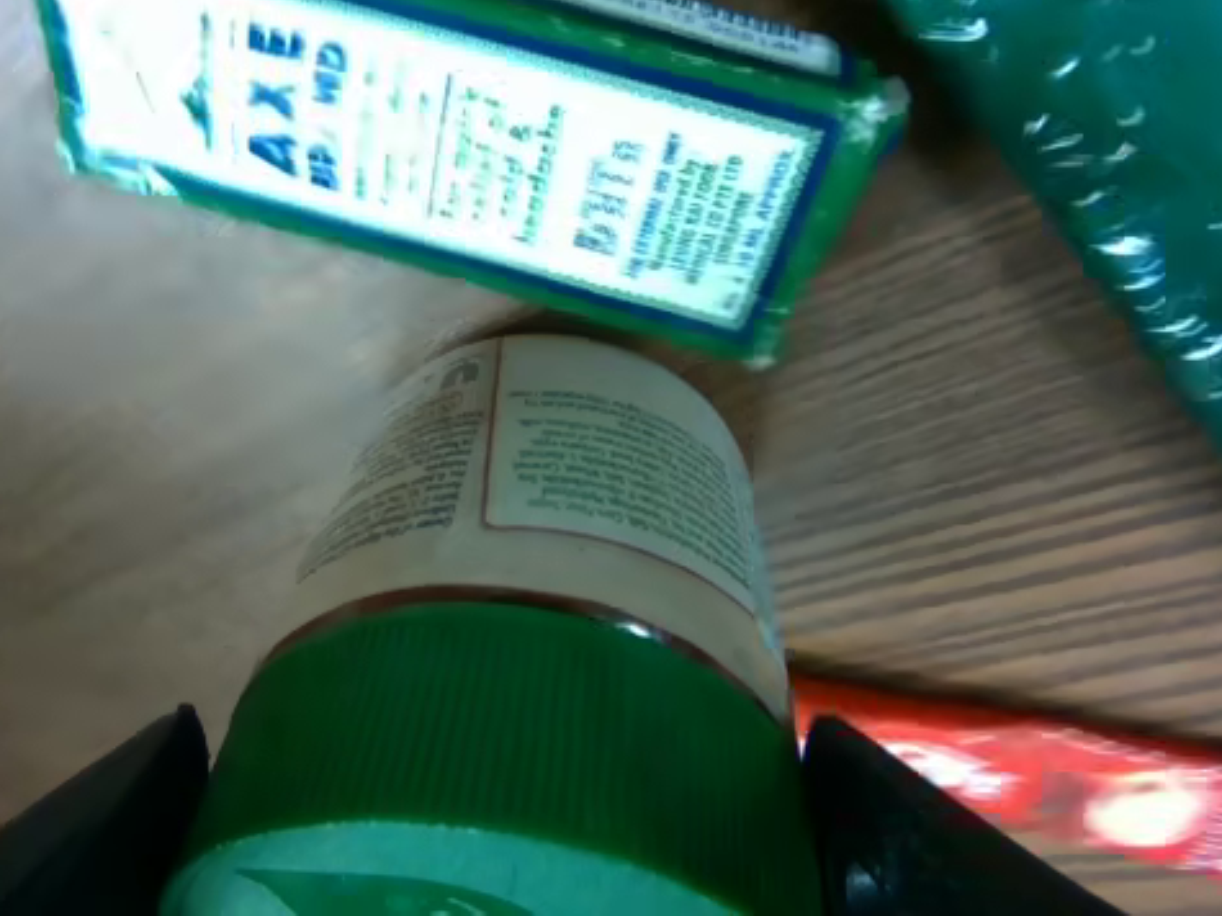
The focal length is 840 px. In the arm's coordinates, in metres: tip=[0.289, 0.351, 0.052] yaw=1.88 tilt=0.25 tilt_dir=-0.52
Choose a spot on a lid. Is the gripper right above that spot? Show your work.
Lid: at (508, 760)
Where the gripper would land: (569, 448)
Offset right in the image ≈ 0.004 m
Offset up in the image ≈ 0.027 m, after correcting for the viewing angle (in raw pixels, the point is below the landing spot)
Image right, in the arm's axes = (cos(yaw), sin(yaw)) = (cos(1.88), sin(1.88)) = (-0.304, 0.953)
Image up, in the arm's axes = (-sin(yaw), cos(yaw)) = (-0.953, -0.304)
Move = offset right × image right + offset up × image up = 0.004 × (-0.304, 0.953) + 0.027 × (-0.953, -0.304) = (-0.027, -0.004) m
New position = tip + move = (0.289, 0.351) + (-0.027, -0.004) = (0.262, 0.347) m
Distance to move = √((-0.027)² + (-0.004)²) = 0.027 m
Lined up (within 0.02 m)? 0.027 ≥ 0.02, so no
